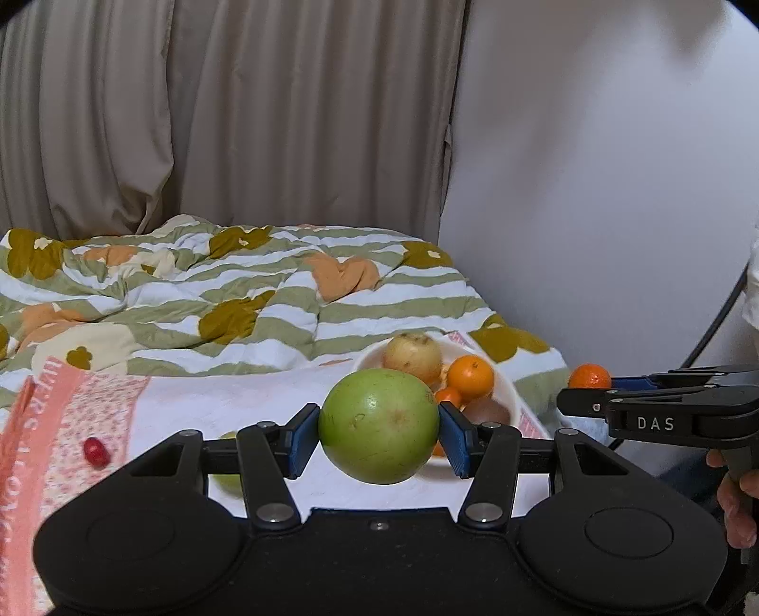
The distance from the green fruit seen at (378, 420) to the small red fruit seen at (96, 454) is 33.1 centimetres.
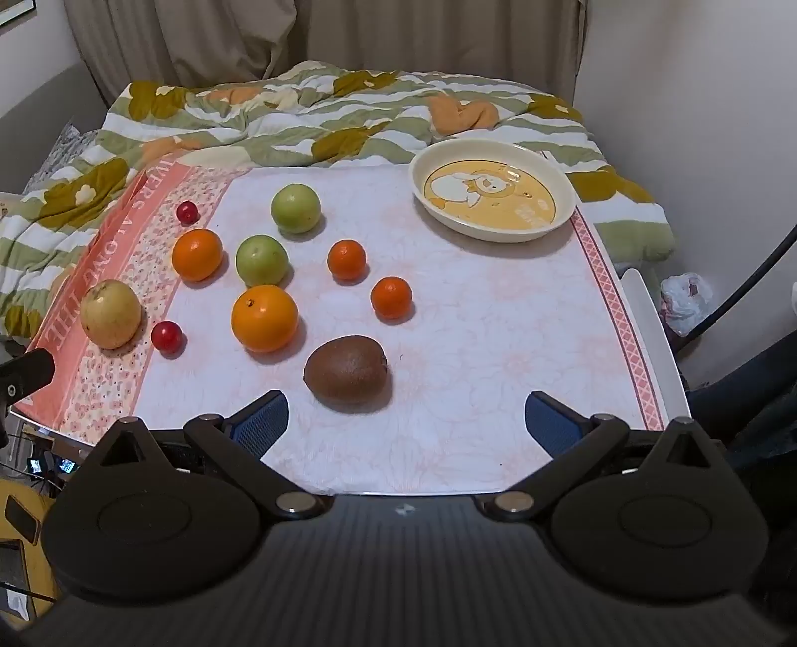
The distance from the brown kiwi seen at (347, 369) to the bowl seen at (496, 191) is 30.1 centimetres.
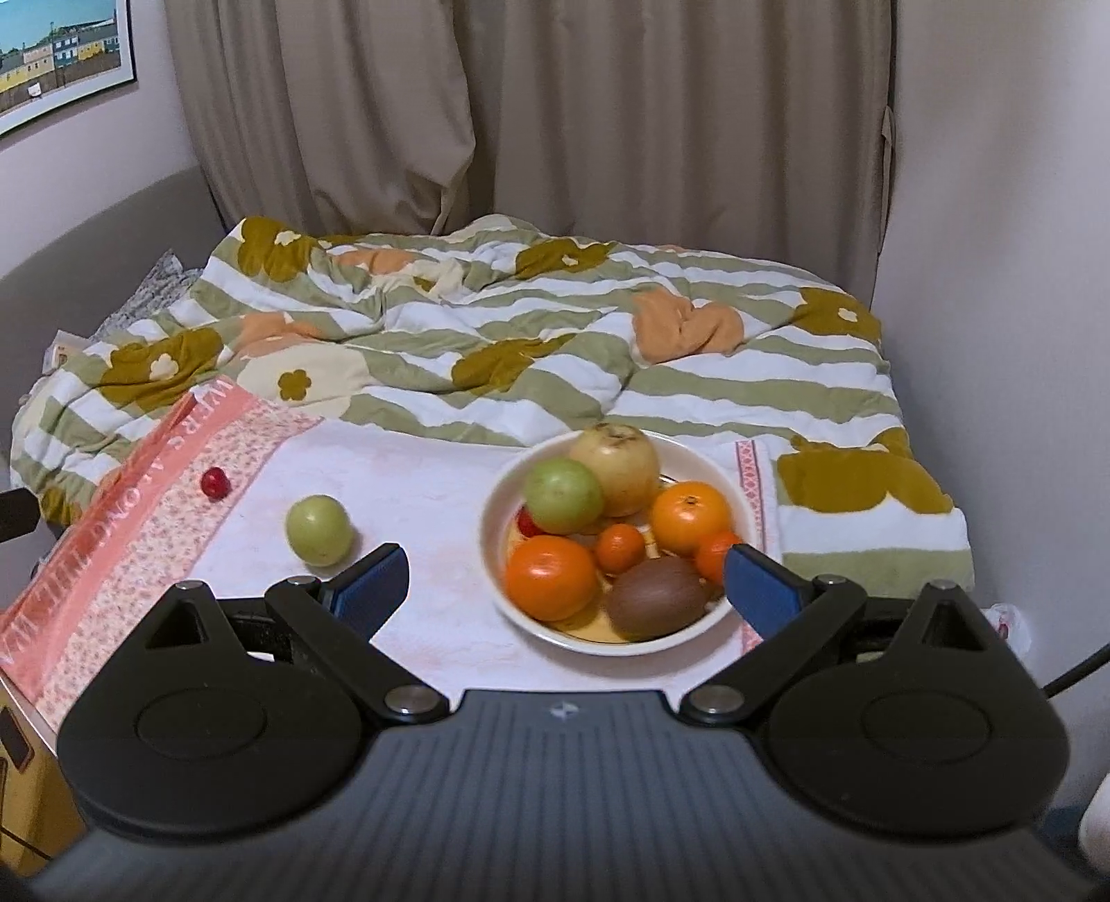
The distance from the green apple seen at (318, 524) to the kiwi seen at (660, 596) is 24.8 centimetres.
